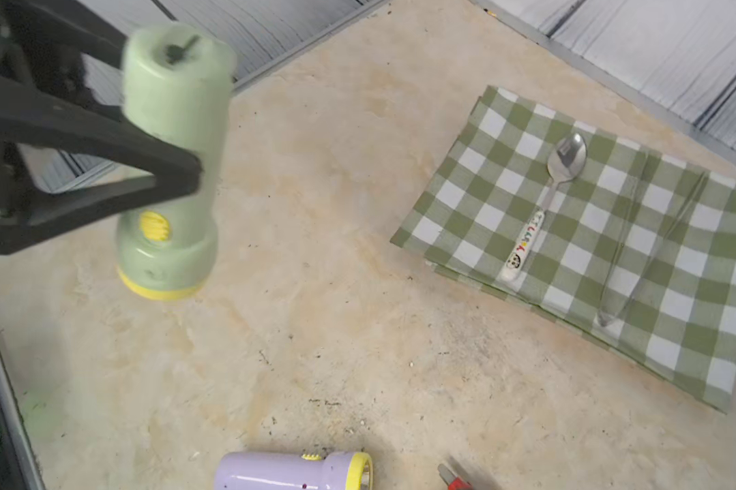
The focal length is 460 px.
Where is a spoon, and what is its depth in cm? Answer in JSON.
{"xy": [567, 157], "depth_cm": 47.6}
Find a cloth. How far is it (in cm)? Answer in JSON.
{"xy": [653, 215], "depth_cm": 45.2}
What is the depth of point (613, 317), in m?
0.411
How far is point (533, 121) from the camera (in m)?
0.509
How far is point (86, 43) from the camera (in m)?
0.168
